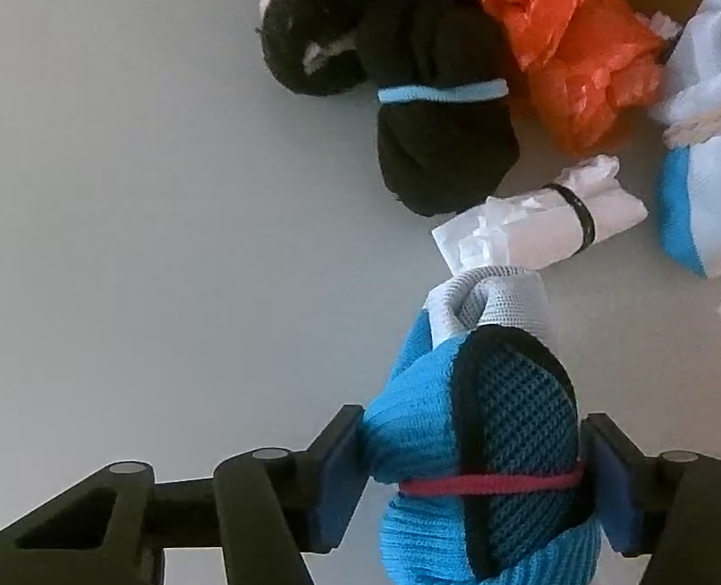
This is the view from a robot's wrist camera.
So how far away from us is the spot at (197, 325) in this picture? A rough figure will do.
Close to 19 centimetres.
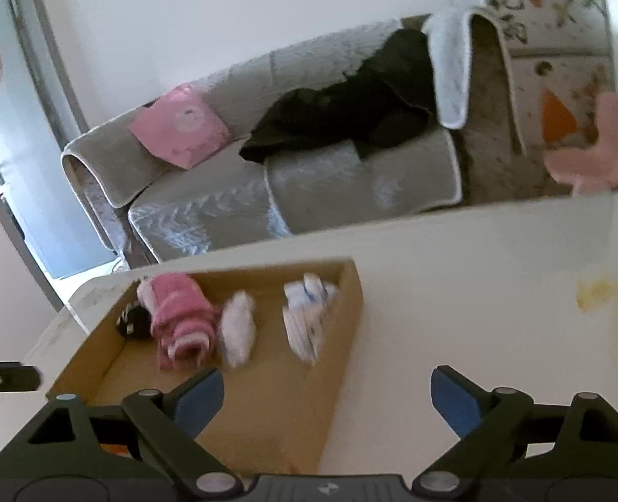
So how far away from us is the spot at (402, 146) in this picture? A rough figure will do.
Close to 106 centimetres.
